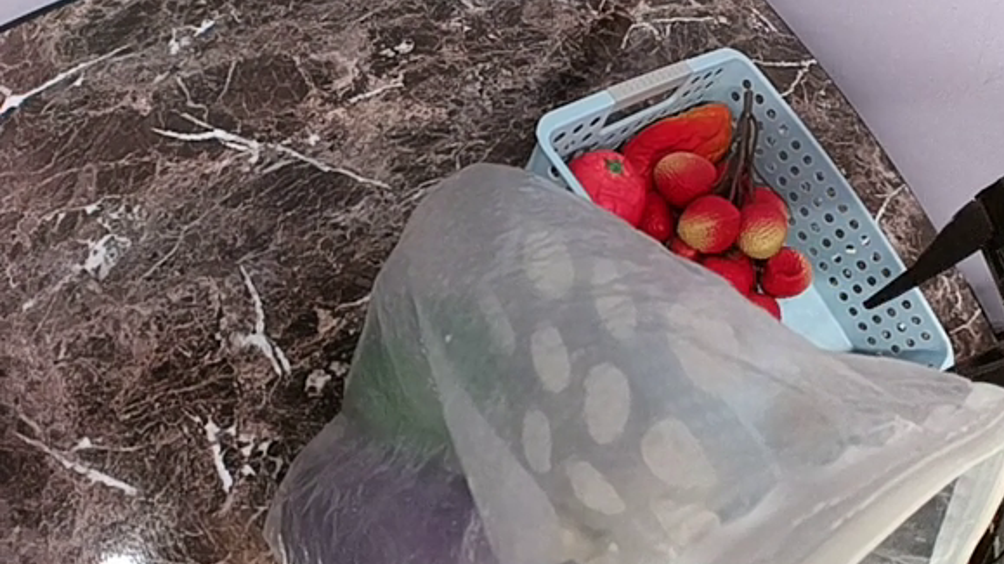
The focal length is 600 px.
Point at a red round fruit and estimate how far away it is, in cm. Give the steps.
Location: (611, 183)
Edge pixels: (585, 155), (643, 213)
Size in the image = sqrt((643 - 585)^2 + (213 - 155)^2) = 82 px
Actual size ≈ 4.9 cm
Depth = focal length * actual size / size in the image = 600 * 4.9 / 82 = 35.9 cm
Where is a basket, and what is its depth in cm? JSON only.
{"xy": [845, 245], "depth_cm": 41.4}
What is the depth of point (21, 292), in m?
0.27
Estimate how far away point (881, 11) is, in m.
0.58
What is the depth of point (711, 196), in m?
0.36
